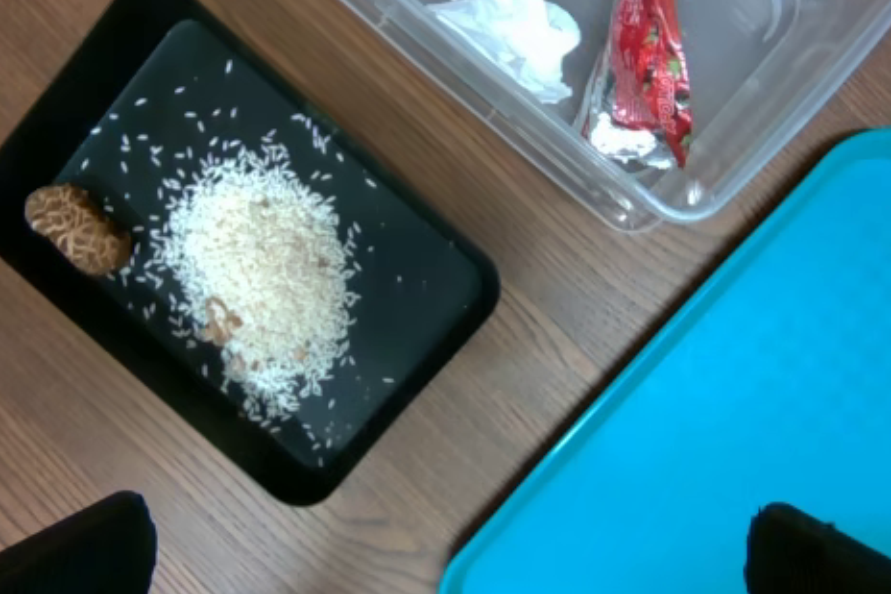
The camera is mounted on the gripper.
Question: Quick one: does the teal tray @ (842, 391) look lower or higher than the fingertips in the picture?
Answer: higher

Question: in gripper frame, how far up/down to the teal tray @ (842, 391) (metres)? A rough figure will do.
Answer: 0.14 meters down

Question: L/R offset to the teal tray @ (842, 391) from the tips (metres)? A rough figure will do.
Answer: 0.24 meters right

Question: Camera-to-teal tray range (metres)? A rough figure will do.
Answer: approximately 0.38 meters

